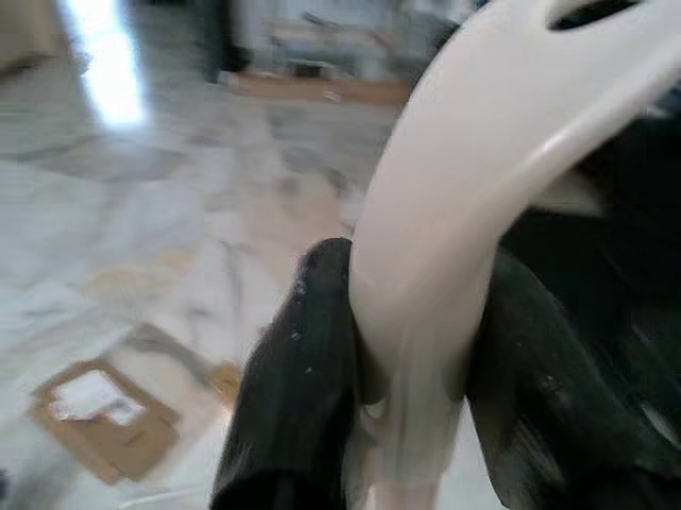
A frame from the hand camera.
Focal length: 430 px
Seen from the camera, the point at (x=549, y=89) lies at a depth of 0.066 m.
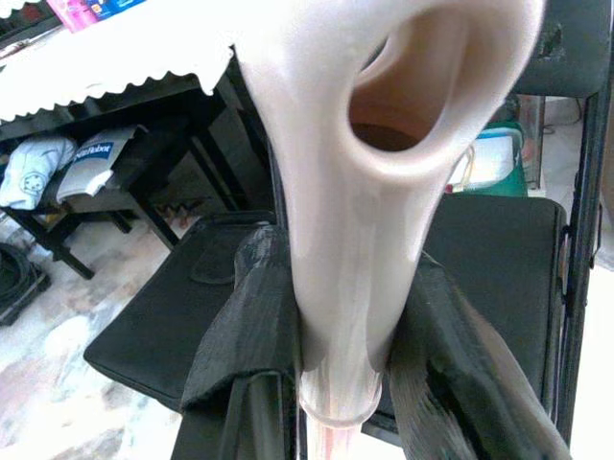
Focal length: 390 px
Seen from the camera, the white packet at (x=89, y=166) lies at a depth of 0.990 m.
